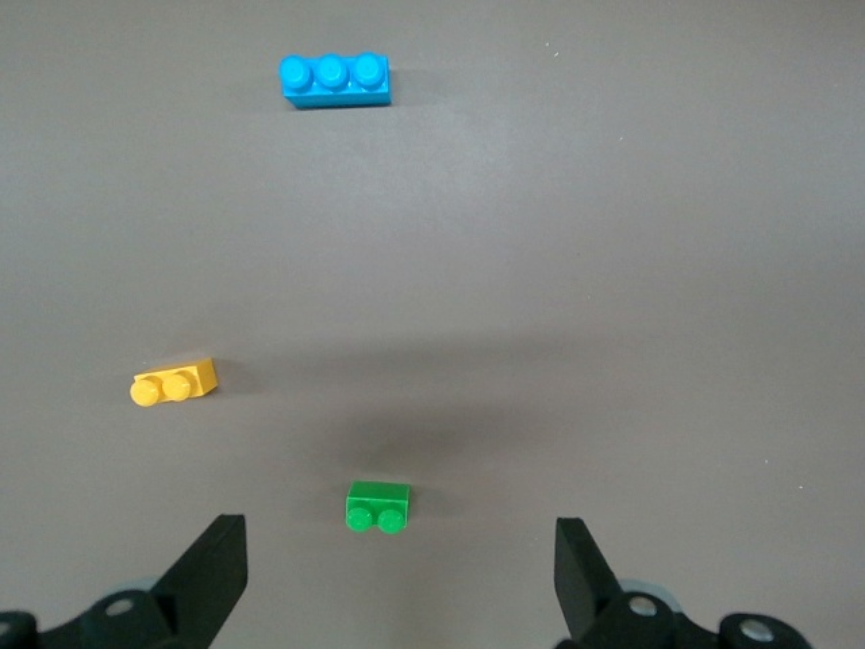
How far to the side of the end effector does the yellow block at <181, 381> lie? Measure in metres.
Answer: 0.232 m left
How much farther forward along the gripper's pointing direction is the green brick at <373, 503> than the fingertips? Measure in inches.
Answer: 14.0 in
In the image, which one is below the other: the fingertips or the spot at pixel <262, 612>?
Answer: The spot at pixel <262, 612>
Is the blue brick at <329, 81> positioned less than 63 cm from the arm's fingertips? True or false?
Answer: True
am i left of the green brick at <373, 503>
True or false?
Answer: False
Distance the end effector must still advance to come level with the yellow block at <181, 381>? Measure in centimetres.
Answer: 32.9 cm
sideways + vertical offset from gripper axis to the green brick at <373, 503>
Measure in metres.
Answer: 0.055 m left, 0.146 m down
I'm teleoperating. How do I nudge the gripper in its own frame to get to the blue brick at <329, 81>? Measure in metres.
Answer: 0.084 m left, 0.251 m up, 0.310 m forward
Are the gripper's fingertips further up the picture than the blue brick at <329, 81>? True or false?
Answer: False
